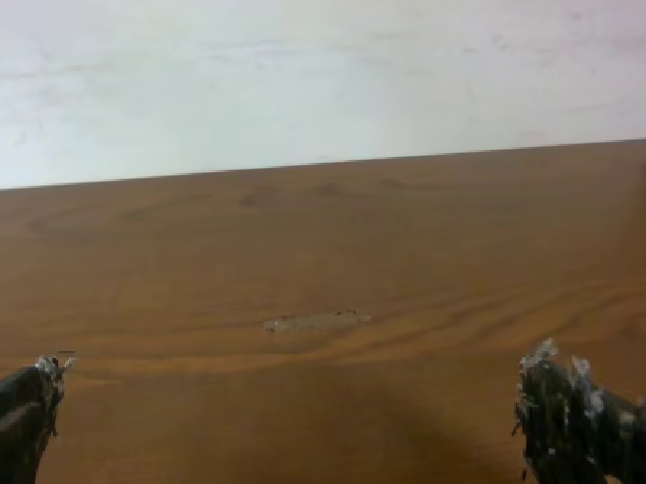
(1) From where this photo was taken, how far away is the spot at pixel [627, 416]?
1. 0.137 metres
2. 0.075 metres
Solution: 2.
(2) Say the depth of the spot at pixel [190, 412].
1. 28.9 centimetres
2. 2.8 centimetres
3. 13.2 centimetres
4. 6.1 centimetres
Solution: 1.
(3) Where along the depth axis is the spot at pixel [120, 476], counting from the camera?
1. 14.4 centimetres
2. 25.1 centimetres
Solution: 2.
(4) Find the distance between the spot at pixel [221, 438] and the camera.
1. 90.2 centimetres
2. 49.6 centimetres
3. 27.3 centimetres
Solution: 3.
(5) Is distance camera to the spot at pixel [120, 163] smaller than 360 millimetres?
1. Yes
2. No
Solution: 2.
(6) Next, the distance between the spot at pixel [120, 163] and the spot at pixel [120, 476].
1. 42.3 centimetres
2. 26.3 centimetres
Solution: 1.
